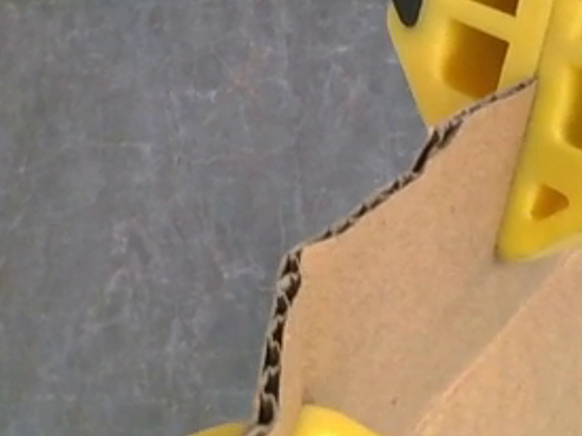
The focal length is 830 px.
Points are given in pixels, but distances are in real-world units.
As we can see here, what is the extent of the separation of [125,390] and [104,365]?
0.02m

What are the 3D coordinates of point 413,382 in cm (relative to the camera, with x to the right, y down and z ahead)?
(1.7, 2.3, 12.2)

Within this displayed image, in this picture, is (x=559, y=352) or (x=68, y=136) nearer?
(x=559, y=352)

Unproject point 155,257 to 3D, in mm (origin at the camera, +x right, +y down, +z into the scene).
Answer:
(-91, 26, 559)

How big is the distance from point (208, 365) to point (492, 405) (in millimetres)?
381

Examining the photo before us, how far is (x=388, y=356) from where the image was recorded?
0.11m

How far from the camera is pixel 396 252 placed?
0.331 feet

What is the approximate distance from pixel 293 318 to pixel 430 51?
0.182 ft

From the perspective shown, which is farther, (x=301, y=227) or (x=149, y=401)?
(x=301, y=227)

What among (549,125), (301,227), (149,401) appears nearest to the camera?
(549,125)

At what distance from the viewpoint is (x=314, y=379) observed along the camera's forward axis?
0.10 metres

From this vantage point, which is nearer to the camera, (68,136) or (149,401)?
(149,401)

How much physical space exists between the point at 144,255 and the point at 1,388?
0.12 m

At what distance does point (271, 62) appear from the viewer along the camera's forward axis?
61.7 cm

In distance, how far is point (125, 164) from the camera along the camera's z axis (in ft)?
1.95

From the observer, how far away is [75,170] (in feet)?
1.96

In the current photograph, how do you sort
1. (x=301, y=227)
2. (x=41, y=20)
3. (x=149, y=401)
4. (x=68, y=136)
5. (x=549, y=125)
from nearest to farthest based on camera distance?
(x=549, y=125) → (x=149, y=401) → (x=301, y=227) → (x=68, y=136) → (x=41, y=20)

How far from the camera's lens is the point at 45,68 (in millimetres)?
646

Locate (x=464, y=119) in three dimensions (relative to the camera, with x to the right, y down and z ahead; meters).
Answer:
(0.021, -0.012, 0.101)

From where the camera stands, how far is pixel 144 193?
582 mm

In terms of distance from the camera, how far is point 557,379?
174 mm

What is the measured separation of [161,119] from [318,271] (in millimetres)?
536

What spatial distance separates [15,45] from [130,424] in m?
0.33
